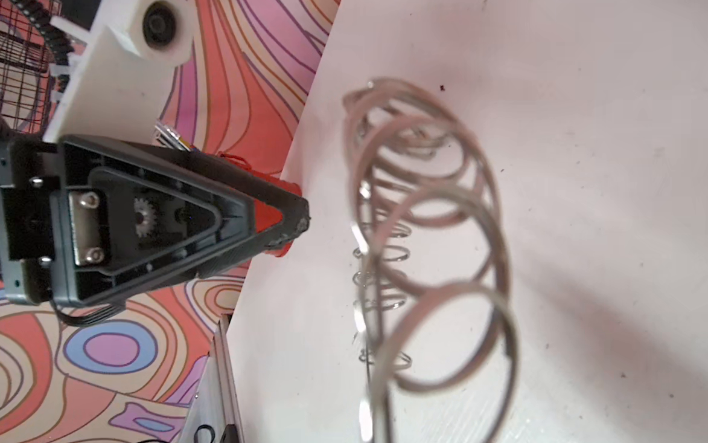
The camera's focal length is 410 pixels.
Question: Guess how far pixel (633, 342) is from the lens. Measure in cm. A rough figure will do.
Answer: Depth: 15 centimeters.

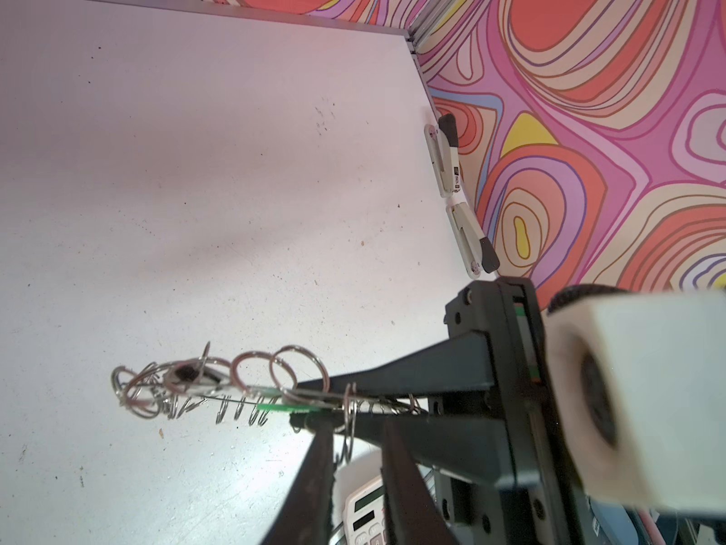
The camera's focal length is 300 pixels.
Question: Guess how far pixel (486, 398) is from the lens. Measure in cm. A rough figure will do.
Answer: Depth: 12 centimeters.

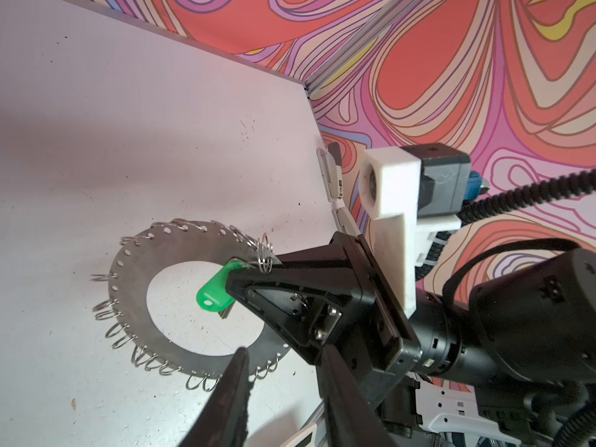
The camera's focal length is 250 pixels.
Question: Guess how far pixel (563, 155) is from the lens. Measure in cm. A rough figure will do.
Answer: Depth: 52 centimeters.

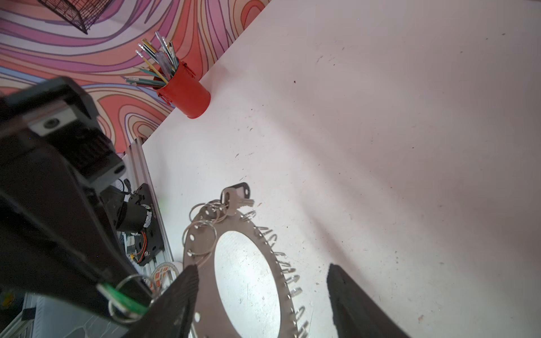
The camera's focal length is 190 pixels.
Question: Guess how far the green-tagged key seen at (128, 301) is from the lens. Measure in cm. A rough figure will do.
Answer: Depth: 9 centimeters.

